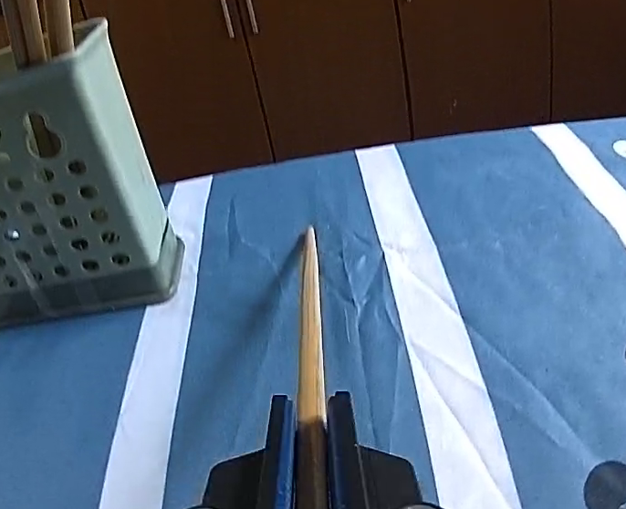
I want to know how far the surface at (367, 79) is from the camera. -> 55.7 inches
At what distance from the camera does the surface at (624, 354) appear? -> 8.6 inches
Under 6.7 inches from the camera, the surface at (150, 337)? -> Nope
How far do you reckon the surface at (485, 482) is from the surface at (71, 480)? -> 6.7 inches
